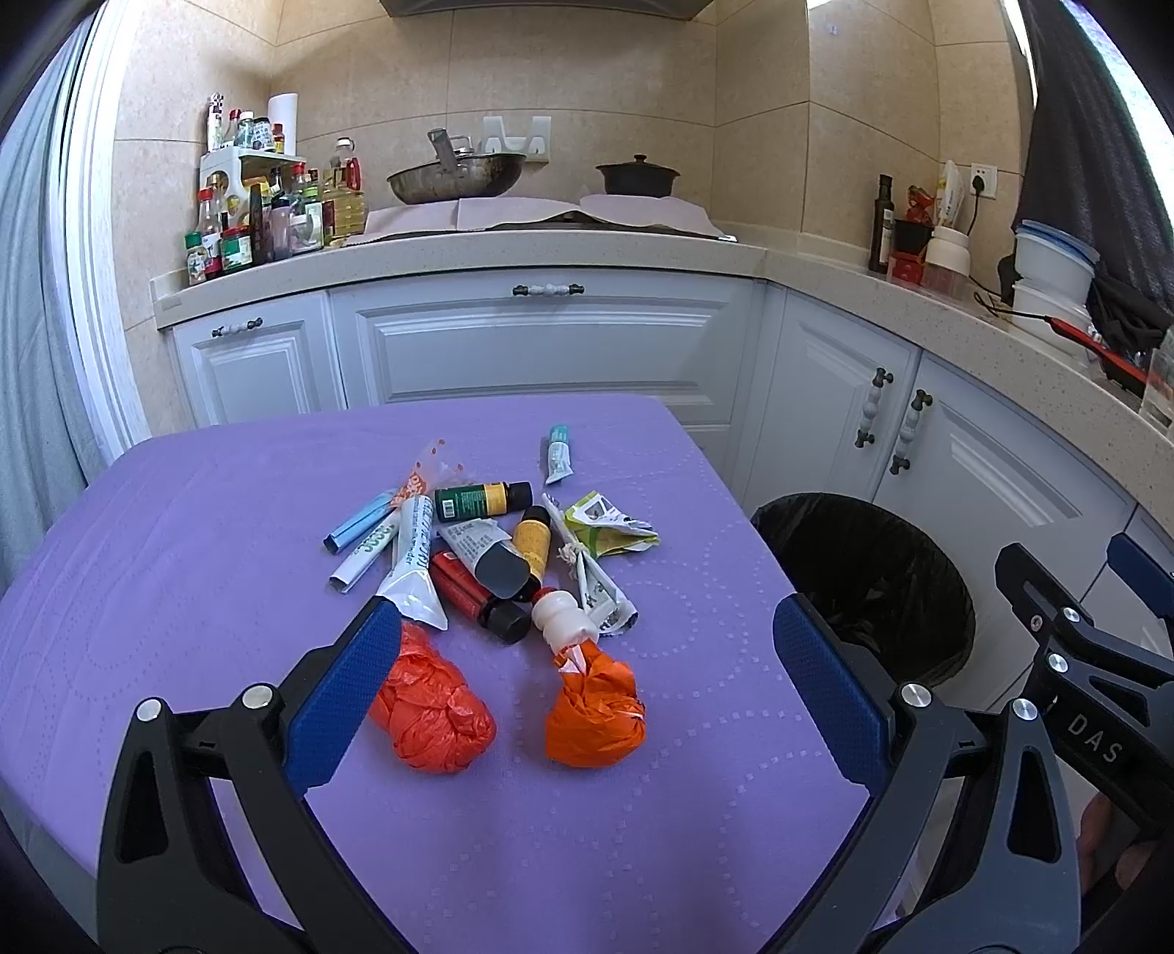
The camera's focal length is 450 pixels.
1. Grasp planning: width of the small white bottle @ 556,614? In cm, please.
2.3 cm
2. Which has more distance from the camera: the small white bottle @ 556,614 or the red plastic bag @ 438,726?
the small white bottle
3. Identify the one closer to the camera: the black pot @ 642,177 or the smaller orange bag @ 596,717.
the smaller orange bag
